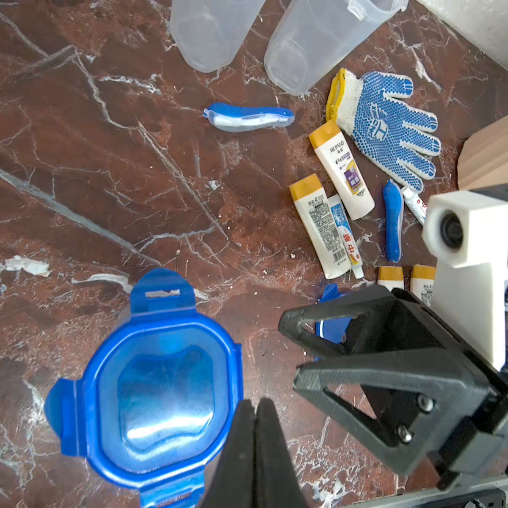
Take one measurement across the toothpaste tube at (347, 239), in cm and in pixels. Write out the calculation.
Actual size ≈ 10.8 cm
Endpoints: (332, 196), (361, 278)
Size in pixels = √((361 − 332)² + (278 − 196)²) = 87 px
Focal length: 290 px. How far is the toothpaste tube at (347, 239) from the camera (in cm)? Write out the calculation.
Depth = focal length × actual size ÷ size in pixels = 290 × 10.8 ÷ 87 = 36.0 cm
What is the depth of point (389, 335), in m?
0.20
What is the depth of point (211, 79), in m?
0.32
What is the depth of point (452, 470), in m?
0.15
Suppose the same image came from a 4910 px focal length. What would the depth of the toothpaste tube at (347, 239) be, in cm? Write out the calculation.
Depth = focal length × actual size ÷ size in pixels = 4910 × 10.8 ÷ 87 = 609.5 cm
